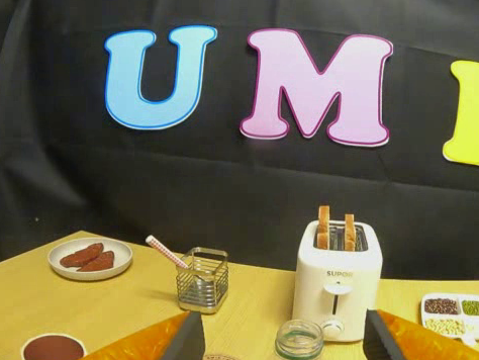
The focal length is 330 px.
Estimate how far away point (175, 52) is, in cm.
73.3
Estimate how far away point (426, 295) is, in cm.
55.1
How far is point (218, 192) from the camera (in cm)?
76.6
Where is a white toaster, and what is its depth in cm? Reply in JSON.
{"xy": [336, 283], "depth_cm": 40.7}
